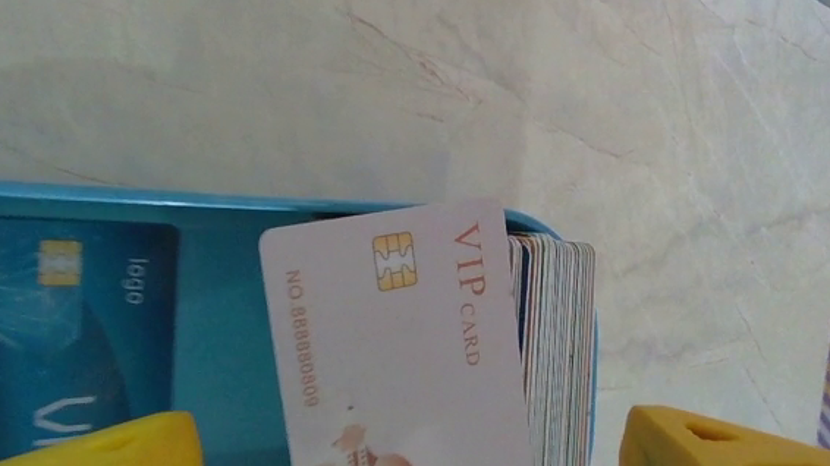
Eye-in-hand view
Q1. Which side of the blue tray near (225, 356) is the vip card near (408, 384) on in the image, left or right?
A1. right

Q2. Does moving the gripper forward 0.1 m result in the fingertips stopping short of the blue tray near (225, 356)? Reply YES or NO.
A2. NO

